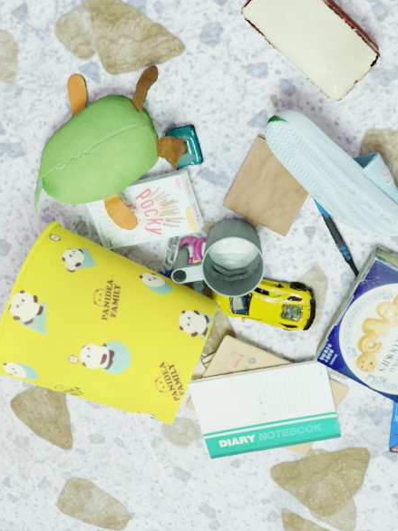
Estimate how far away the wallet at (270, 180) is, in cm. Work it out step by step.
Endpoints: (263, 136), (225, 208)
Real size ≈ 11.0 cm
Size in pixels = √((263 − 225)² + (208 − 136)²) = 81 px
Focal length ≈ 830 px
Distance from the camera = focal length × real size ÷ size in pixels = 830 × 11.0 ÷ 81 = 112.7 cm
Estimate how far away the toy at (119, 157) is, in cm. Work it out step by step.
Endpoints: (155, 66), (108, 214)
Real size ≈ 20.9 cm
Size in pixels = √((155 − 108)² + (214 − 66)²) = 155 px
Distance from the camera = focal length × real size ÷ size in pixels = 830 × 20.9 ÷ 155 = 111.9 cm
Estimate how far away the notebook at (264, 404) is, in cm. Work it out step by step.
Endpoints: (197, 419), (332, 397)
Real size ≈ 20.9 cm
Size in pixels = √((332 − 197)² + (419 − 397)²) = 137 px
Distance from the camera = focal length × real size ÷ size in pixels = 830 × 20.9 ÷ 137 = 126.6 cm
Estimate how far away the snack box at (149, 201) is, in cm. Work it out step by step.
Endpoints: (93, 224), (196, 198)
Real size ≈ 15.0 cm
Size in pixels = √((196 − 93)² + (224 − 198)²) = 106 px
Distance from the camera = focal length × real size ÷ size in pixels = 830 × 15.0 ÷ 106 = 117.5 cm
